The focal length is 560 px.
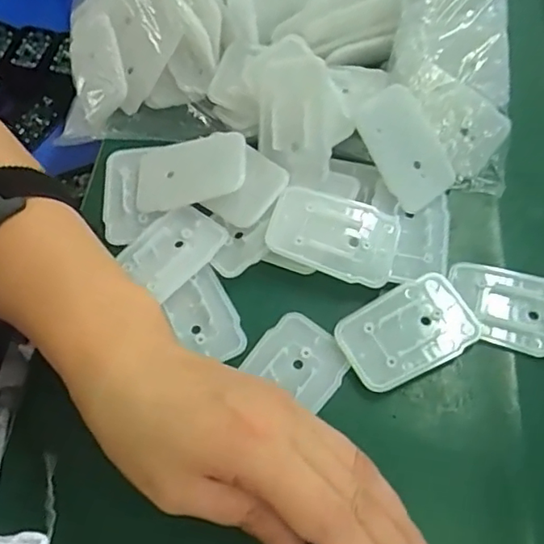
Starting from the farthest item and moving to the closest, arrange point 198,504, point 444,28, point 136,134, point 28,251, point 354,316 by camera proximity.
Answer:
point 136,134 → point 444,28 → point 354,316 → point 28,251 → point 198,504

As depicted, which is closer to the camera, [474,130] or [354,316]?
[354,316]

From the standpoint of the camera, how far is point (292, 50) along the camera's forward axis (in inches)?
12.17

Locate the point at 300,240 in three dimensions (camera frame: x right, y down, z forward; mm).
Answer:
(15, -17, 297)

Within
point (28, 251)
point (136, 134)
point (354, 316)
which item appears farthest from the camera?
point (136, 134)

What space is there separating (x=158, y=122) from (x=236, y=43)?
0.227 ft

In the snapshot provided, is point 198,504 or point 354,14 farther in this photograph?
point 354,14

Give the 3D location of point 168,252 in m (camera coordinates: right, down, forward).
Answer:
(-0.057, -0.011, 0.309)

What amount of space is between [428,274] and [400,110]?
0.310 feet

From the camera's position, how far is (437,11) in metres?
0.310

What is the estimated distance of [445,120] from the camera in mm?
317

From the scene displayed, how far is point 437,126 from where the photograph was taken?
0.318 meters

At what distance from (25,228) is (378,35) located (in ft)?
0.731

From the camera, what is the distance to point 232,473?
0.636ft

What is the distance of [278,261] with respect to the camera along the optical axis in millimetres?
300

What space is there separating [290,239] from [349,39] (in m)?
0.128

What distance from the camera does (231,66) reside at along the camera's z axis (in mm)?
338

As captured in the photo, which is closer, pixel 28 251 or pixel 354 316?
pixel 28 251

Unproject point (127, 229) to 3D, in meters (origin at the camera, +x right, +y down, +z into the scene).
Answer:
(-0.084, -0.025, 0.323)

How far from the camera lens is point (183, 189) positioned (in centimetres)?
31.9

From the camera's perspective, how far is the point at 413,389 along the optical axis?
0.278 metres

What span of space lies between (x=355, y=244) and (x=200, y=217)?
8.9 centimetres

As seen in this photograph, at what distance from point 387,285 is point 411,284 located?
0.042 ft
